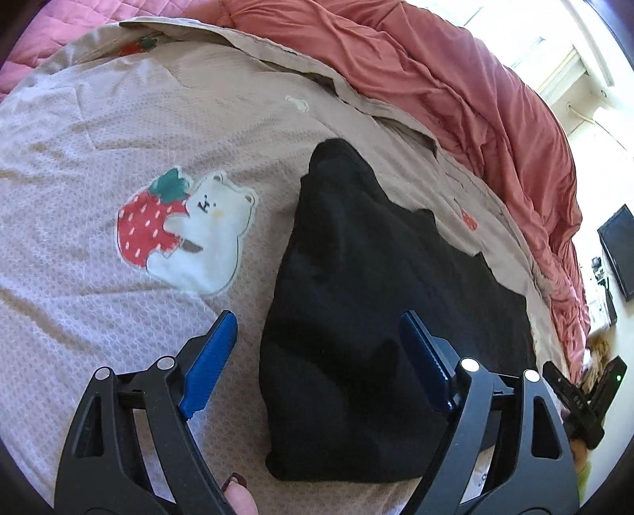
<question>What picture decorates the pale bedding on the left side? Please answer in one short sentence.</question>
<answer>It shows a white cartoon bear beside a big red strawberry.</answer>
<question>I'd like the distance from the camera to the surface at column 492, row 82. (Unit: mm) No need to be exact.</question>
<answer>Along the camera's viewing axis, the surface at column 492, row 82 is 333 millimetres out.</answer>
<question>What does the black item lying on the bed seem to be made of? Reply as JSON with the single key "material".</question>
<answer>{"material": "fabric"}</answer>
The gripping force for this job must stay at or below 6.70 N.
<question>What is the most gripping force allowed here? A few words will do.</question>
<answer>6.70 N at most</answer>
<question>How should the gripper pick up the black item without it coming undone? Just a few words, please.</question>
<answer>Gently pinch all layers together</answer>
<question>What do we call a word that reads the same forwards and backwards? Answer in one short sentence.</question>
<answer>Such a word is called a palindrome.</answer>
